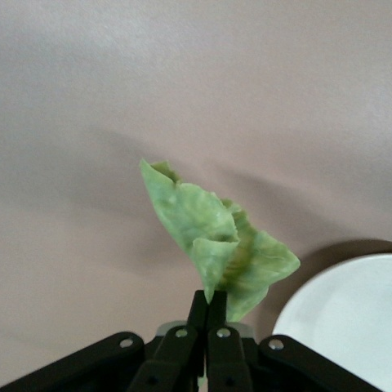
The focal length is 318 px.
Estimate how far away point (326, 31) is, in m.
0.233
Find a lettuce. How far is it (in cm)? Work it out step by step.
Location: (216, 236)
Edges: (139, 166), (266, 293)
Size in pixels = sqrt((266 - 139)^2 + (293 - 166)^2) = 180 px
Actual size: about 9.1 cm
Distance = focal length * actual size / size in pixels = 318 * 9.1 / 180 = 16.1 cm
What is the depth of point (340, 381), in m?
0.092
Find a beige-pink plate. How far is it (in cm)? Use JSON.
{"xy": [384, 327], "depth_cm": 29.6}
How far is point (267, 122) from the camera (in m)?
0.256
